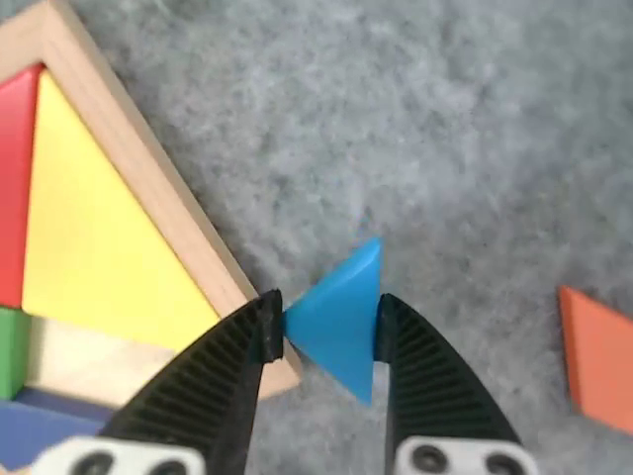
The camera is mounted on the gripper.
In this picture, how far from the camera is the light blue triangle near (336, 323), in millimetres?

About 118 mm

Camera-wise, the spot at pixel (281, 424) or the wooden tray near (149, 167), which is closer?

The wooden tray near (149, 167)

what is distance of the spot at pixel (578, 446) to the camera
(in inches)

About 6.6 in

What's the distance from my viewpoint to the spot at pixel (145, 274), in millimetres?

About 125 mm

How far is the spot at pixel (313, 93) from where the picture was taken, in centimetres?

About 11.5 cm

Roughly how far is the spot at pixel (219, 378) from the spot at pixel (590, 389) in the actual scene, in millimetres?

About 124 mm

